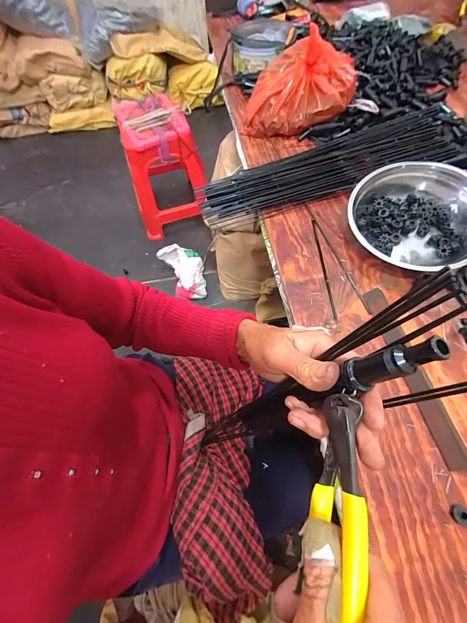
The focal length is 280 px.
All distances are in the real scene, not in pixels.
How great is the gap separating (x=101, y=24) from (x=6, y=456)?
2514 mm

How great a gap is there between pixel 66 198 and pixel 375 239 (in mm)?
1868

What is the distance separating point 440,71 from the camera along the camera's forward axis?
29.57 inches

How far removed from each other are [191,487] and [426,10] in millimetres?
1745

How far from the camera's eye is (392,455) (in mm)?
368

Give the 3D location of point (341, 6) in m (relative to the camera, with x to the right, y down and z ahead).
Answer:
(0.418, -1.182, 1.082)

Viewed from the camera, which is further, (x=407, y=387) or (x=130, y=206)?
(x=130, y=206)

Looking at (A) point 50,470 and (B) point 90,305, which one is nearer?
(A) point 50,470

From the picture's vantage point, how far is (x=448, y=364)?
1.376 feet

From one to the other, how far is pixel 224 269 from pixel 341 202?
0.725 m

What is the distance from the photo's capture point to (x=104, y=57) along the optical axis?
180.6cm

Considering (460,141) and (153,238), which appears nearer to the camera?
(460,141)

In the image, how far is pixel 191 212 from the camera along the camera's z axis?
142.0 cm

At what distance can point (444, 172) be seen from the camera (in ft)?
1.621

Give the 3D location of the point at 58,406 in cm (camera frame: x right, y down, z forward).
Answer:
(-13.0, 7.1, 20.8)

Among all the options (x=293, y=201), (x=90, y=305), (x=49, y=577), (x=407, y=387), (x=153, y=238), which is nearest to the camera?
(x=49, y=577)

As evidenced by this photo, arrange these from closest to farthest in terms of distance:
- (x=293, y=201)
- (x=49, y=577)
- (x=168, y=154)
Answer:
(x=49, y=577) < (x=293, y=201) < (x=168, y=154)

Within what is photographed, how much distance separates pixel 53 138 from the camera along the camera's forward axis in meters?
2.052

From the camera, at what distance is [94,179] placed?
178.5 cm

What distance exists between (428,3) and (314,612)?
1.767 metres

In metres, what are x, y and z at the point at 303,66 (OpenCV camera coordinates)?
(0.161, -0.564, 0.642)

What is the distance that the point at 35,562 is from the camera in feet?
0.569

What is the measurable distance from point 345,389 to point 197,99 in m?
2.506
